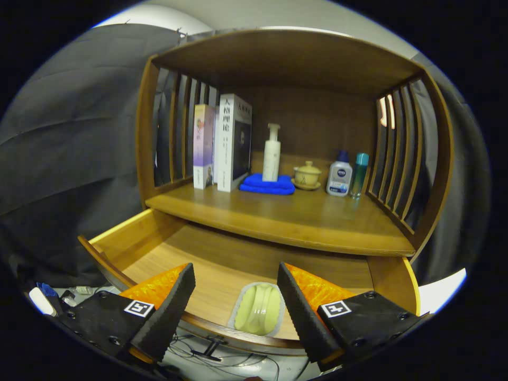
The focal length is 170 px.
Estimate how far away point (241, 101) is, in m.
0.374
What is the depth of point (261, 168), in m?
0.562
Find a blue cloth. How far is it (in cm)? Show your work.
Location: (280, 187)
Edges: (242, 182), (294, 185)
Apparent size = √((294 − 242)² + (185 − 182)²) = 52 px
Actual size ≈ 12.6 cm
Depth = focal length × actual size / apparent size = 170 × 12.6 / 52 = 41.2 cm
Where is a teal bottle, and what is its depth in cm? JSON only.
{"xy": [362, 156], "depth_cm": 36.1}
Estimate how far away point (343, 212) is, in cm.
31.5
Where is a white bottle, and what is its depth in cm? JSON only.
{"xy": [272, 146], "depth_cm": 43.6}
